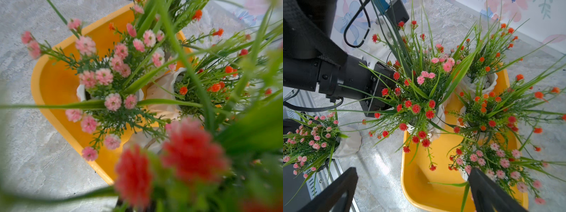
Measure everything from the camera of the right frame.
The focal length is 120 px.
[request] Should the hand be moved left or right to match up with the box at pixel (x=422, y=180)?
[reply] Right
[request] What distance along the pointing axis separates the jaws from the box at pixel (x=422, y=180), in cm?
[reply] Approx. 14.7 cm
